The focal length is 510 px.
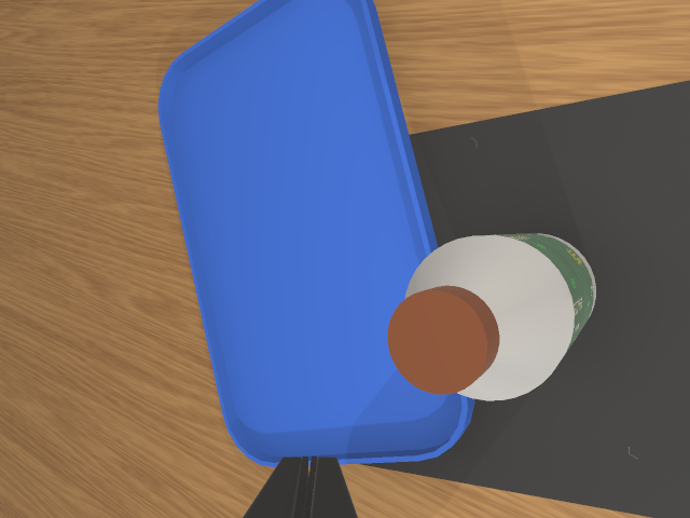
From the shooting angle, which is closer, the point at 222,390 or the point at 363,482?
the point at 363,482

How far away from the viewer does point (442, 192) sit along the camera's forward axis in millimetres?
292

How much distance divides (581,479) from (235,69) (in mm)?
338

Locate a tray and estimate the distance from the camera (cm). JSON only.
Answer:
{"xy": [303, 232], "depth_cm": 34.1}

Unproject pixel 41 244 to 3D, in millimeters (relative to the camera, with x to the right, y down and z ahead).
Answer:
(-309, -15, 514)

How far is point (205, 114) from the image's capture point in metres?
0.382

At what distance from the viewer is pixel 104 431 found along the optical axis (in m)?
0.475

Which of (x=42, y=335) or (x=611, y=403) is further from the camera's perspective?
(x=42, y=335)

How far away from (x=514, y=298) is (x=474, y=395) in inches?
1.68

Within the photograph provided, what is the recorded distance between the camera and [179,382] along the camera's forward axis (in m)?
0.418

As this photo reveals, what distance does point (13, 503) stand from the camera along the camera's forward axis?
57.1 cm

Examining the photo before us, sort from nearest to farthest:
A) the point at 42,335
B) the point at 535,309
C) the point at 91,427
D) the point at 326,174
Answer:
the point at 535,309 → the point at 326,174 → the point at 91,427 → the point at 42,335

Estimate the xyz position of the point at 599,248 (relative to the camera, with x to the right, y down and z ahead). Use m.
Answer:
(0.127, -0.005, 0.252)

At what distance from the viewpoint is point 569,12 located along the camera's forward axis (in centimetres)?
25.4

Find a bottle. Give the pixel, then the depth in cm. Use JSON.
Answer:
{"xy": [498, 312], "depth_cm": 15.3}

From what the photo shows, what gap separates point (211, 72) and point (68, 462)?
16.12 inches

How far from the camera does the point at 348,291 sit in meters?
0.325

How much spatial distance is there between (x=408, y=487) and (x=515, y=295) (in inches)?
8.02

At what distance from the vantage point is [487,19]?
0.901ft
